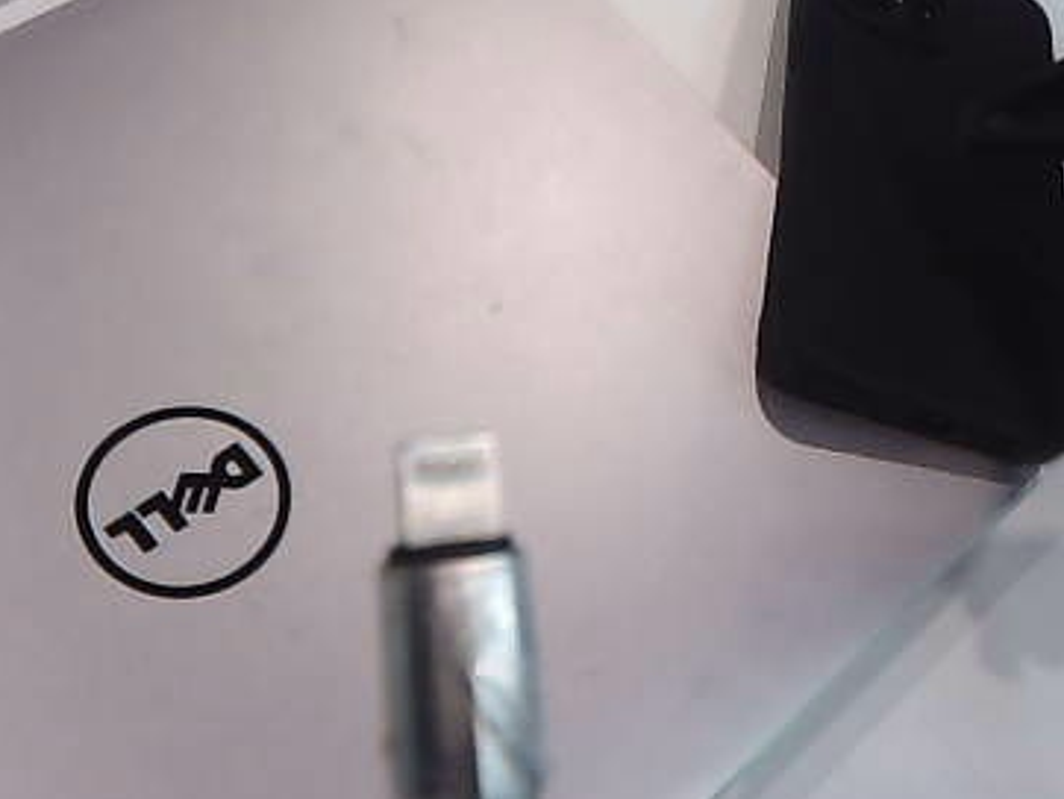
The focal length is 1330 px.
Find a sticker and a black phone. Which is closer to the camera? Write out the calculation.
Sticker: pixel (180, 494), depth: about 26.6 cm
Black phone: pixel (921, 259), depth: about 32.8 cm
Comparison: 26.6 < 32.8
Answer: sticker
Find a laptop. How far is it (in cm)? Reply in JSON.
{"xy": [57, 342], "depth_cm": 27.3}
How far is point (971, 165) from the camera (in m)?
0.352
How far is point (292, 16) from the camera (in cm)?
32.0
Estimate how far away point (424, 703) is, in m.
0.081
